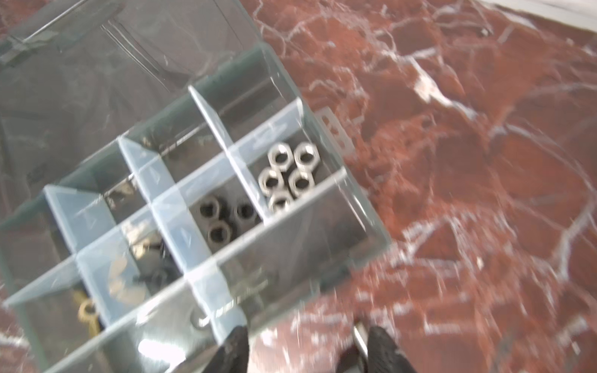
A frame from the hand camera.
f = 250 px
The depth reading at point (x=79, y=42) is 30.2 cm.
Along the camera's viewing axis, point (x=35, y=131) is 29.5 cm out.
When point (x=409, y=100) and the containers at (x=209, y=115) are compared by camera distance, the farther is point (x=409, y=100).
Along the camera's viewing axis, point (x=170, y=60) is 28.8 cm out.
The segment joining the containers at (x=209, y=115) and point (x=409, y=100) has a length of 19.3 cm.
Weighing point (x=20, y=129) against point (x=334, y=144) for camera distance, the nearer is point (x=334, y=144).
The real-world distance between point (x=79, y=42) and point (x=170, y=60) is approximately 11.3 cm.
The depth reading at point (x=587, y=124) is 23.7 cm.
